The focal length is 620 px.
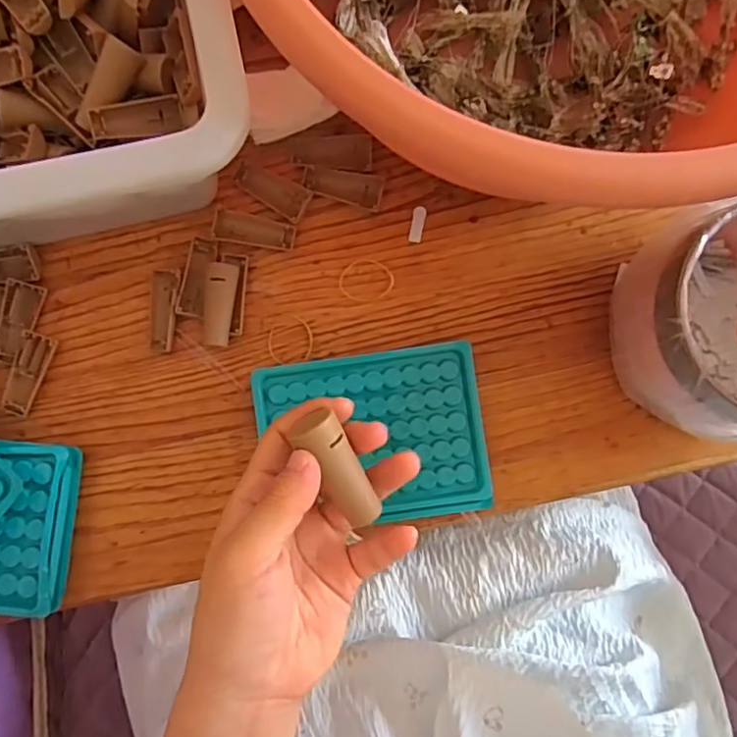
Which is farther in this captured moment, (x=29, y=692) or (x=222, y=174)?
(x=29, y=692)

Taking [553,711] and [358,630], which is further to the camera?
[358,630]

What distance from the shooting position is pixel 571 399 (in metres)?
0.387

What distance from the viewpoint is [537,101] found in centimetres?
37.7

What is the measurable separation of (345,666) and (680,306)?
26.6 cm

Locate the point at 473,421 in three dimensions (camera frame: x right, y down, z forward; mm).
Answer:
(62, 32, 370)

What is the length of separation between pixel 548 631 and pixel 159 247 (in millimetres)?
341

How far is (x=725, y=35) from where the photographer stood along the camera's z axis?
0.382 m

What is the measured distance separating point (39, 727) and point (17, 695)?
35 millimetres

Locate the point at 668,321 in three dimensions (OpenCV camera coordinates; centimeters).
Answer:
(15.1, -2.3, 31.7)

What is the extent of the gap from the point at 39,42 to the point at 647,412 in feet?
1.326

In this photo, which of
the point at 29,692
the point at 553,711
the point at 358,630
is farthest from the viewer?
the point at 29,692

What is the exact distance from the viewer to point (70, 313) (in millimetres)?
373

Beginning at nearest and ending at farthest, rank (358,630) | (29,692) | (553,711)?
1. (553,711)
2. (358,630)
3. (29,692)

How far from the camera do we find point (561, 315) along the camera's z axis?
1.280ft

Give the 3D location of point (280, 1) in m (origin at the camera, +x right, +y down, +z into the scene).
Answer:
(-0.035, -0.144, 0.248)

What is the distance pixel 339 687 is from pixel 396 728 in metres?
0.038

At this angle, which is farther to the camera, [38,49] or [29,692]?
[29,692]

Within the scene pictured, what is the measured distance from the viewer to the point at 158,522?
0.362 meters

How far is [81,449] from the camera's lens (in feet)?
1.188

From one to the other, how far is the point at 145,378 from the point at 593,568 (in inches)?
11.91

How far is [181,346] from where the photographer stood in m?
0.375

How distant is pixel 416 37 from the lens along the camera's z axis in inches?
14.99
